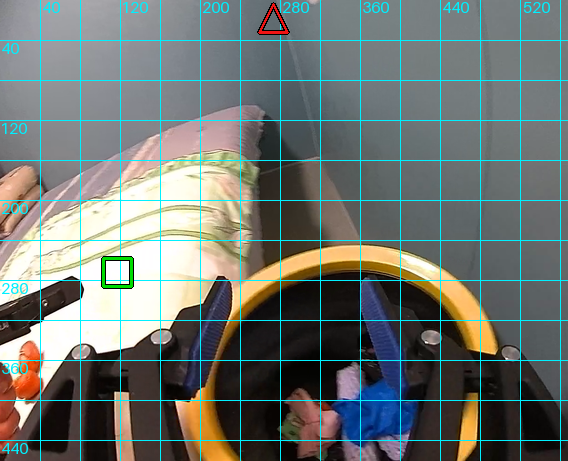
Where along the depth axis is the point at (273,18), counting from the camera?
Around 1.244 m
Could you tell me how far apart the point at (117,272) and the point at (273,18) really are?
Around 1.479 m
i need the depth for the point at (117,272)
Around 0.434 m
